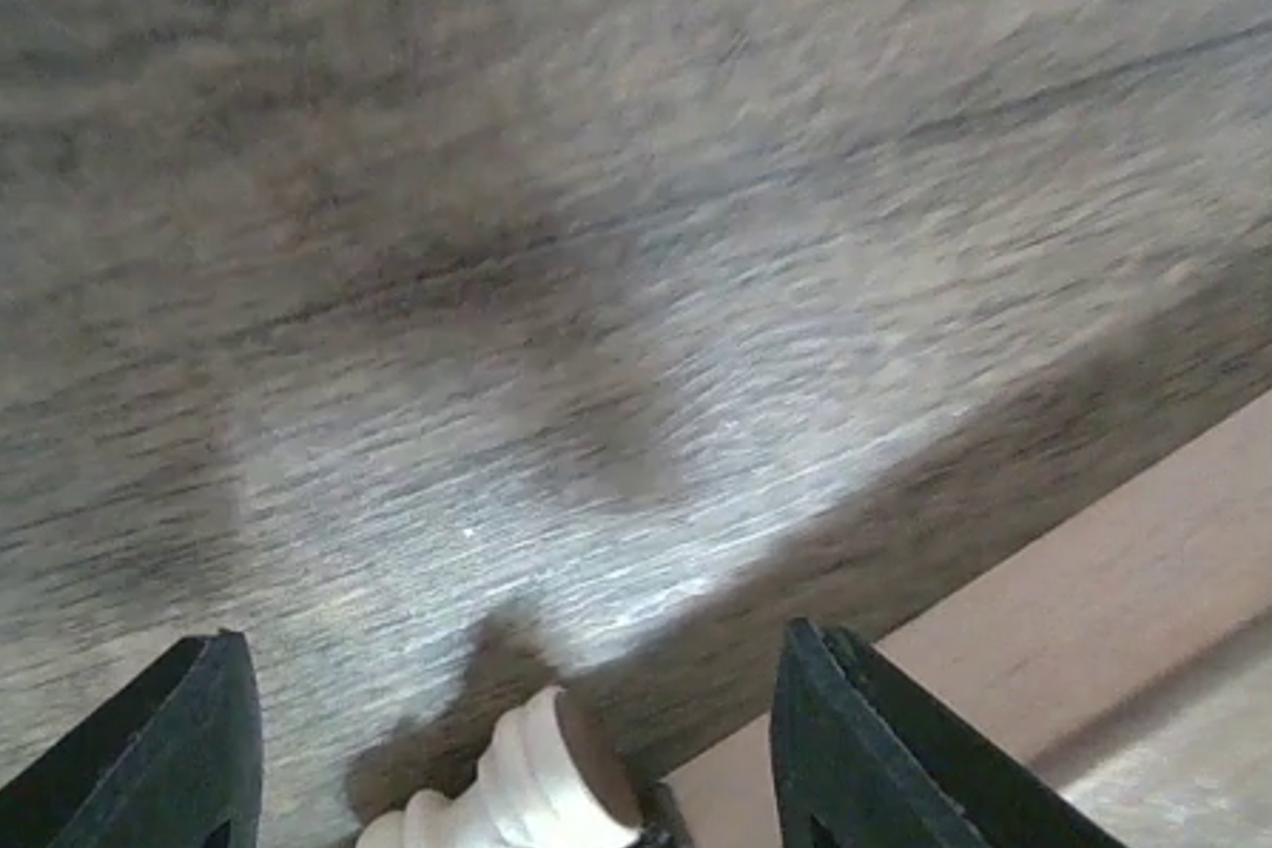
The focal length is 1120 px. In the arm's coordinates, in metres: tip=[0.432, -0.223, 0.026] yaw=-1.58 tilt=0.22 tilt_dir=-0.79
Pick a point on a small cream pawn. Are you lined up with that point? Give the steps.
Small cream pawn: at (553, 803)
Spot straight below the gripper: (494, 596)
Error right in the image ≈ 0.003 m
Error up in the image ≈ -0.014 m
Image right, in the arm's axes = (cos(yaw), sin(yaw)) = (cos(-1.58), sin(-1.58)) = (-0.009, -1.000)
Image up, in the arm's axes = (-sin(yaw), cos(yaw)) = (1.000, -0.009)
Move = error right * image right + error up * image up = 0.003 * (-0.009, -1.000) + (-0.014) * (1.000, -0.009) = (-0.014, -0.003) m
Goal = tip + move = (0.432, -0.223) + (-0.014, -0.003) = (0.418, -0.226) m
Distance to move = sqrt((-0.014)^2 + (-0.003)^2) = 0.014 m
Lined up (within 0.02 m)? 0.014 < 0.02, so yes
